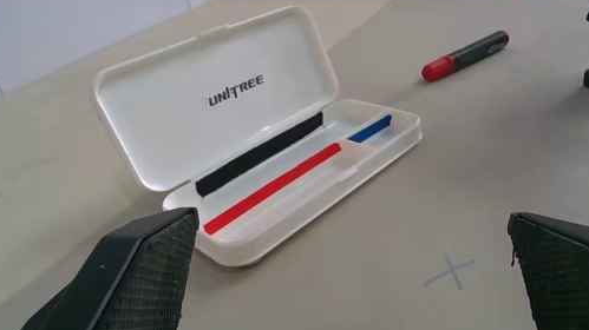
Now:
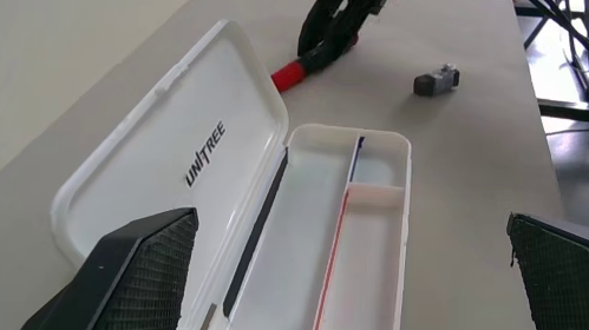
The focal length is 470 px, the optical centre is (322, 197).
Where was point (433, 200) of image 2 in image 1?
out of view
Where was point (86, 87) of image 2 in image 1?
hidden
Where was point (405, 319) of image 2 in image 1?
hidden
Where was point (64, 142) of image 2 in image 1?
hidden
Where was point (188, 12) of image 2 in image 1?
[360, 33]
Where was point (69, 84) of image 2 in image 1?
hidden
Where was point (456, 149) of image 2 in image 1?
out of view
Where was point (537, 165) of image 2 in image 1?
out of view
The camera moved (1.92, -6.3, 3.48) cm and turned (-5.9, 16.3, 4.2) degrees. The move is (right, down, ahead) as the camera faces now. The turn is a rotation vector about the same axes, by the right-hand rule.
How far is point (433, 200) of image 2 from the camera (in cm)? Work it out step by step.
Same point in image 1: out of view, so can't triangulate
Estimated depth ≈ 29.8 cm
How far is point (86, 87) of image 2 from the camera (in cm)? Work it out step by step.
Same point in image 1: hidden, so can't triangulate
Estimated depth ≈ 44.1 cm
